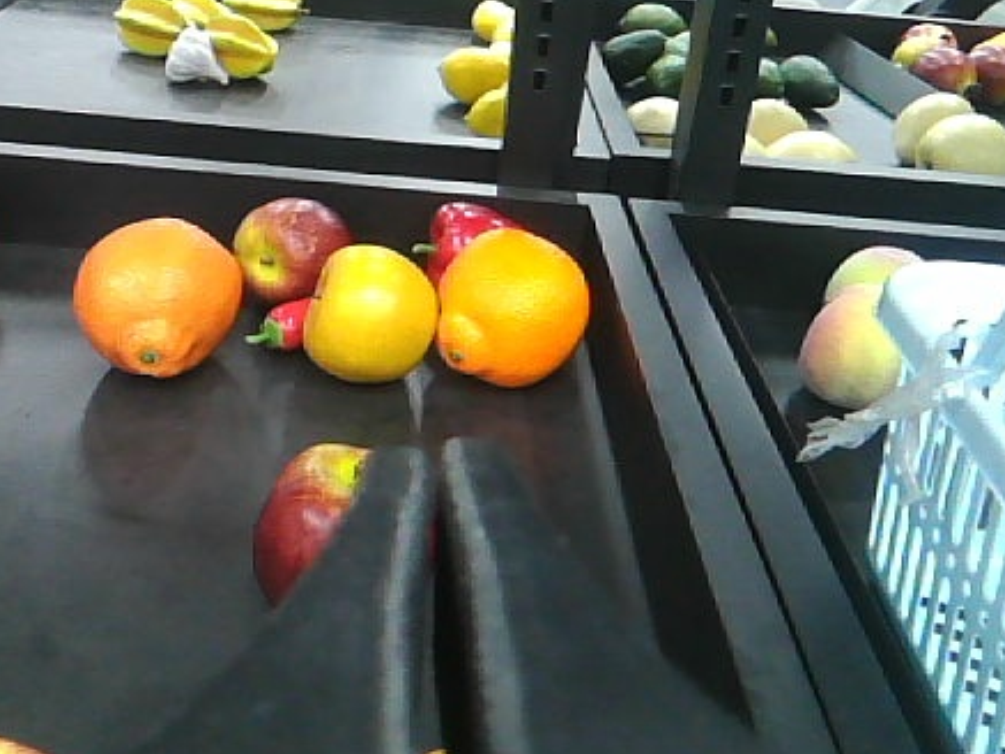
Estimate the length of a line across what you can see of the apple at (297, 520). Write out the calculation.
True size ≈ 6.4 cm
Opposite edges: (260, 583), (343, 445)
Apparent size = √((343 − 260)² + (583 − 445)²) = 161 px
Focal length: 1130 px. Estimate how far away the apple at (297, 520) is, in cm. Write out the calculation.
Distance from the camera = focal length × true size / apparent size = 1130 × 6.4 / 161 = 44.9 cm
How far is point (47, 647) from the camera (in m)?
0.470
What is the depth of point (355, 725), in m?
0.068
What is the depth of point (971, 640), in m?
0.436
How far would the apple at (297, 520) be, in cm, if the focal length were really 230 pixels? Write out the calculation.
Distance from the camera = focal length × true size / apparent size = 230 × 6.4 / 161 = 9.1 cm
